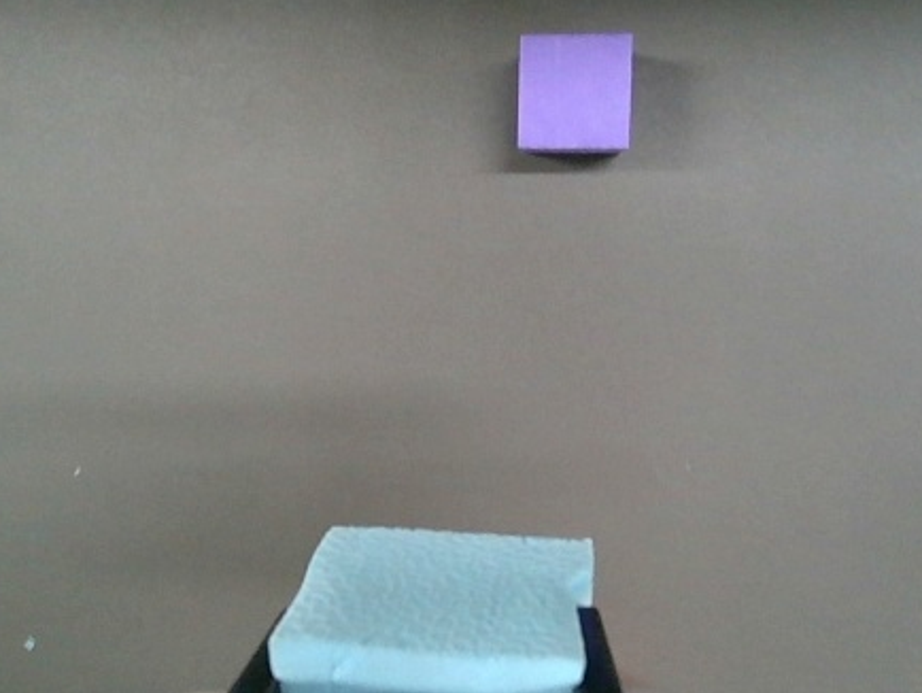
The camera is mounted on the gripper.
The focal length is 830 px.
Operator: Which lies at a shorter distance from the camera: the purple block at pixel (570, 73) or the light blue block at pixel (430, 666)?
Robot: The light blue block is closer.
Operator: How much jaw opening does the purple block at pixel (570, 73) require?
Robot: 5.9 centimeters
